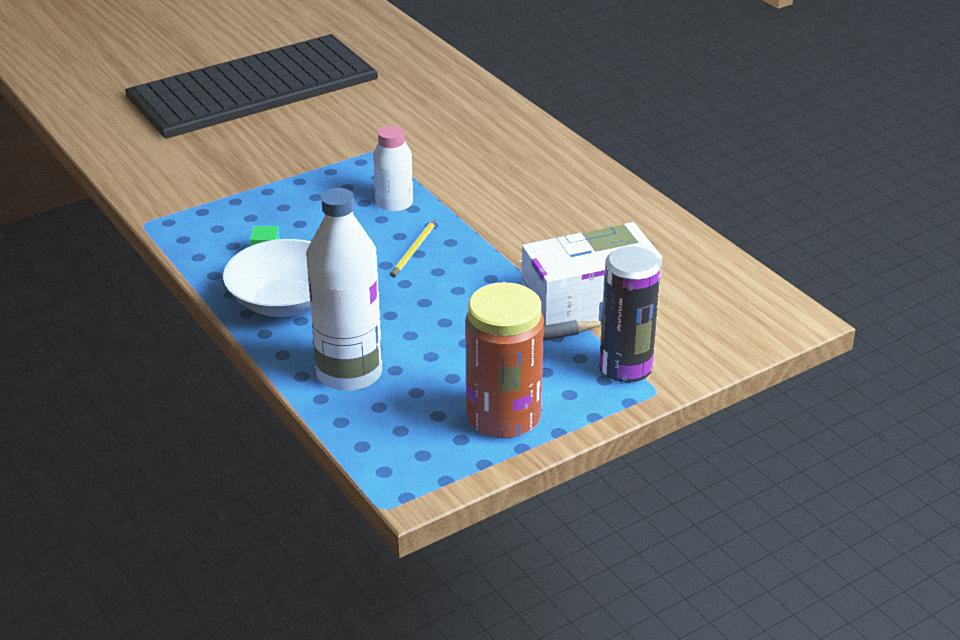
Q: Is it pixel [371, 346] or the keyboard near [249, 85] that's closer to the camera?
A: pixel [371, 346]
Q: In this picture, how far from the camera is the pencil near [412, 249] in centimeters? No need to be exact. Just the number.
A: 170
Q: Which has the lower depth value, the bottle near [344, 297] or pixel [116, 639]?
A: bottle near [344, 297]
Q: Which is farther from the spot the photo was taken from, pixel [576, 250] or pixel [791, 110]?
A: pixel [791, 110]
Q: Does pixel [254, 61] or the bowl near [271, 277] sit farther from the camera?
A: pixel [254, 61]
